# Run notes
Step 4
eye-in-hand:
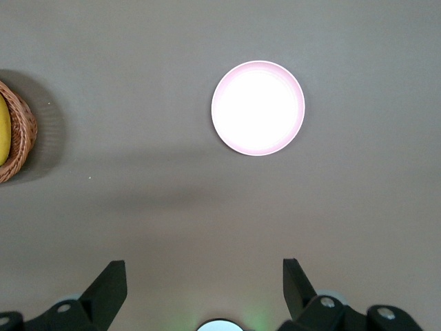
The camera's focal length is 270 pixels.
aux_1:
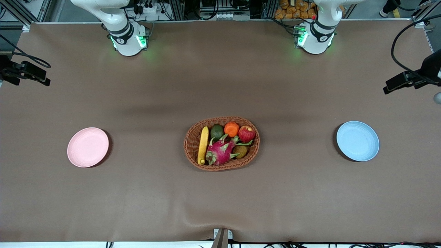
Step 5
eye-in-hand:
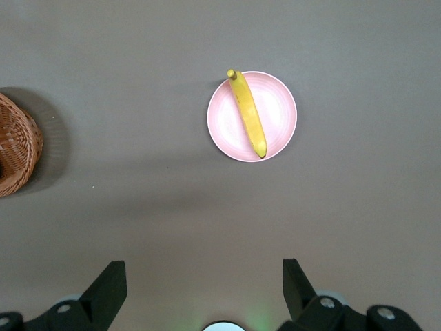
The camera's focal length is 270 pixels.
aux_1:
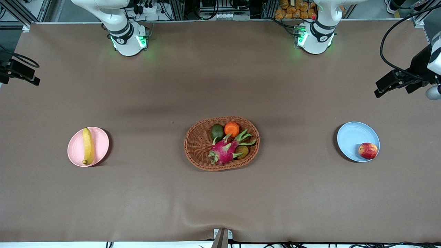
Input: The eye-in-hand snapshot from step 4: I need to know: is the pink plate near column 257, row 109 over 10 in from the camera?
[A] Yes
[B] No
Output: A
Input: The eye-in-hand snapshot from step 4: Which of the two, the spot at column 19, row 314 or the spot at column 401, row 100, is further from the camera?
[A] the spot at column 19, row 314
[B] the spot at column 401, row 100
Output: B
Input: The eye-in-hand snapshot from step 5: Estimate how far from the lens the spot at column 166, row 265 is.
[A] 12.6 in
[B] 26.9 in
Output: B
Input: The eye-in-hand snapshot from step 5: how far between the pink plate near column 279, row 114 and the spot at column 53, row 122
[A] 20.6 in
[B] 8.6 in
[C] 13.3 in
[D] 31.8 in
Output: A
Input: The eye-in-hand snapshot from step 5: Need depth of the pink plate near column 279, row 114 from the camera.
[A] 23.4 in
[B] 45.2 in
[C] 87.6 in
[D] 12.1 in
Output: A
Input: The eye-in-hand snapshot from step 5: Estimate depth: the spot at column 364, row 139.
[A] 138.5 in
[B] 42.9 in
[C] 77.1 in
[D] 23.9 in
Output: D
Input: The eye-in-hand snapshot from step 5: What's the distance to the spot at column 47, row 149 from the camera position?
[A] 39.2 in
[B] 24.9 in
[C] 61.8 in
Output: B
